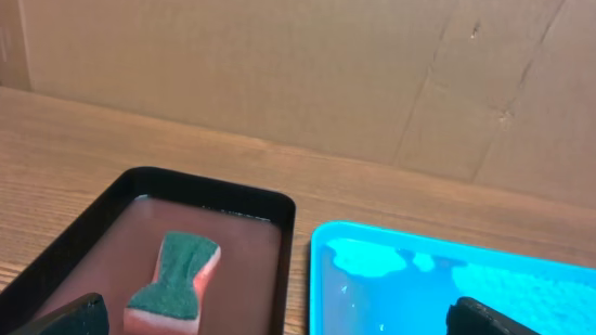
Q1. Give me the fingertip distance to the sponge near (163, 308). No need to be exact. Answer in a sentence.
A1. From the fingertips, the distance to the sponge near (163, 308) comes to 19 centimetres.

